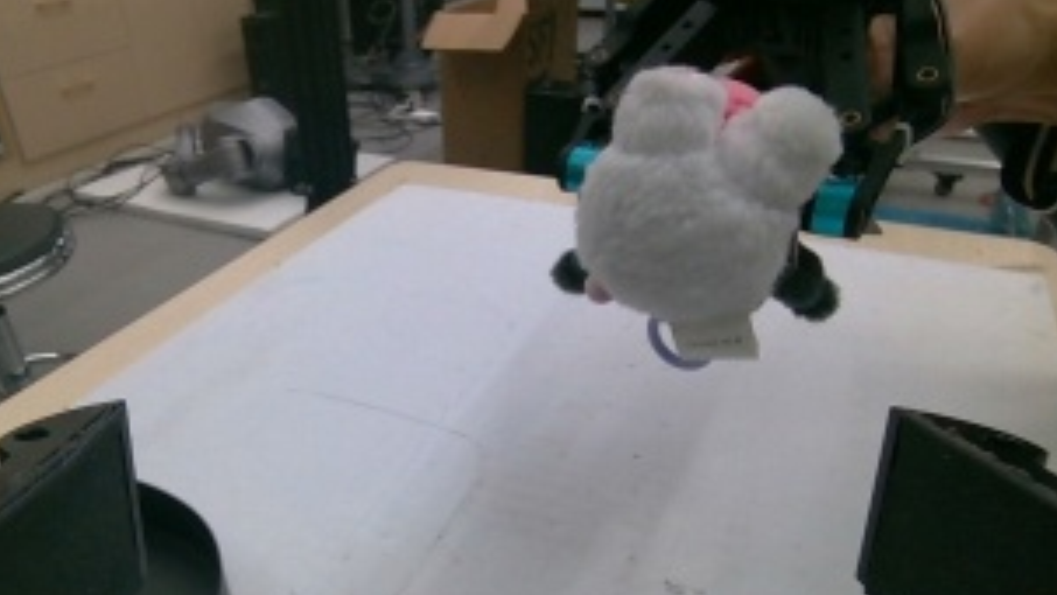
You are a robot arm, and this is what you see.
Could you tell me the width of the plush toy in cm? Digits only.
Answer:
4.5
Looking at this photo, what's the depth of the plush toy in cm? Digits only.
Answer:
15.6
